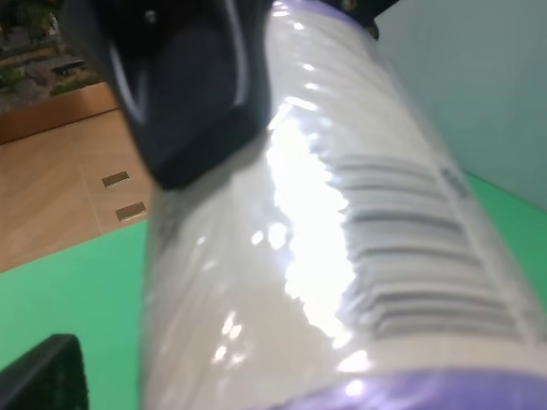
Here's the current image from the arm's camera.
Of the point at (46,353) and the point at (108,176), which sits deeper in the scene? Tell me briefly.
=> The point at (108,176) is the more distant one.
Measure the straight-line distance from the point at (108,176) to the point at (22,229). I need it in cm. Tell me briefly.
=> It's about 29.5 centimeters.
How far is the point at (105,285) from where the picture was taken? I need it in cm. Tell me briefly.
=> About 63.3 centimeters from the camera.
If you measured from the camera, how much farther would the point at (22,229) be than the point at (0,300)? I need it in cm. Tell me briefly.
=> Depth difference is 90.6 centimeters.
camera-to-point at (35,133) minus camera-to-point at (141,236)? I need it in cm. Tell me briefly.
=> 141.5 centimeters more distance.
